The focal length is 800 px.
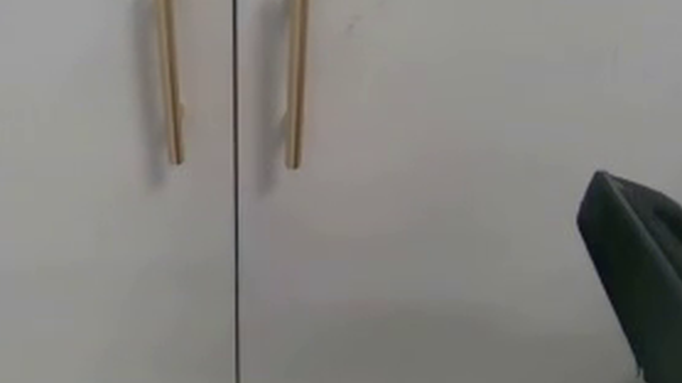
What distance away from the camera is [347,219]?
0.59 metres

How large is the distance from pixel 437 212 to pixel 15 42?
1.014 feet

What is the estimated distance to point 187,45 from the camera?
48.5 cm

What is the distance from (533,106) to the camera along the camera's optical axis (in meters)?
0.53

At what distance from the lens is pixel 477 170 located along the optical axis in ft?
1.85

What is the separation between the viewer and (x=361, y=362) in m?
0.70

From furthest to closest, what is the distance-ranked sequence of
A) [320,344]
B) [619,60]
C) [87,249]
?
[320,344] > [87,249] > [619,60]

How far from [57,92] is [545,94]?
309mm

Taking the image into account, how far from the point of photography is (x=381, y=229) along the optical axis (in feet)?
1.95

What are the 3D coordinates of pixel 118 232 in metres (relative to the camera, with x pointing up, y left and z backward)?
(-0.030, 0.168, -0.586)

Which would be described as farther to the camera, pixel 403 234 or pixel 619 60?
pixel 403 234

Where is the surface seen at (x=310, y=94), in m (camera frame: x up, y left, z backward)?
(0.061, 0.021, -0.514)

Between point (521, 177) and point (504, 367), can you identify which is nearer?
point (521, 177)

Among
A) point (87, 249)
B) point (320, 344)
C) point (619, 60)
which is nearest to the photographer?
point (619, 60)

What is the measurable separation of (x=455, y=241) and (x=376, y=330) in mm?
116

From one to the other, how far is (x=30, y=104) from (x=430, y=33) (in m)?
0.26

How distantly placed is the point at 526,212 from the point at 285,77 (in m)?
0.20

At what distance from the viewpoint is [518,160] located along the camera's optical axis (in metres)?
0.56

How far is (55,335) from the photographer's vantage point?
2.183 ft

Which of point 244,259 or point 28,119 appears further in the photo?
point 244,259

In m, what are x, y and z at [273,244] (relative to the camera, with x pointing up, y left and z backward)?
(-0.040, 0.053, -0.603)

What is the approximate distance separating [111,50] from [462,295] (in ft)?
1.10

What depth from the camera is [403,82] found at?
0.51 meters
